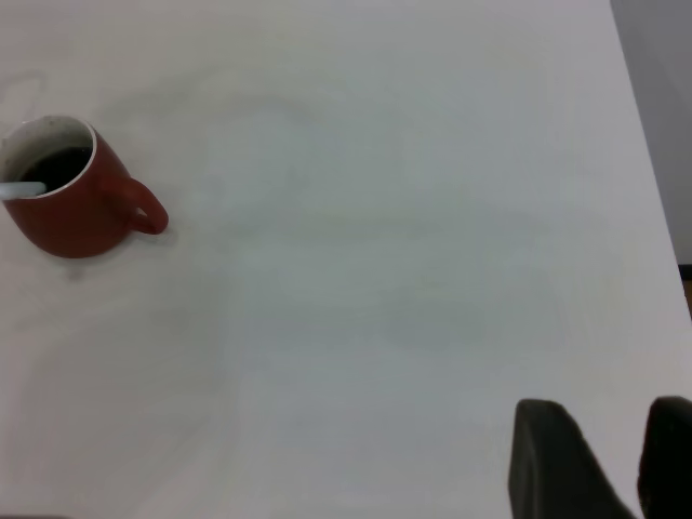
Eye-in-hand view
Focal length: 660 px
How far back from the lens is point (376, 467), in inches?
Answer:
Maybe 18.1 inches.
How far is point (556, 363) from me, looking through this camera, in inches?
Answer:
The camera is 19.5 inches from point (556, 363).
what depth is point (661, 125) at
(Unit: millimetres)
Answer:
Point (661, 125) sits about 937 millimetres away.
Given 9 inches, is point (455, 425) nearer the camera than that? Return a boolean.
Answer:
False
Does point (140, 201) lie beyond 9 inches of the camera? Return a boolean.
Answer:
True
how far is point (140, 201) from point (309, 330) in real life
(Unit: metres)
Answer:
approx 0.167 metres
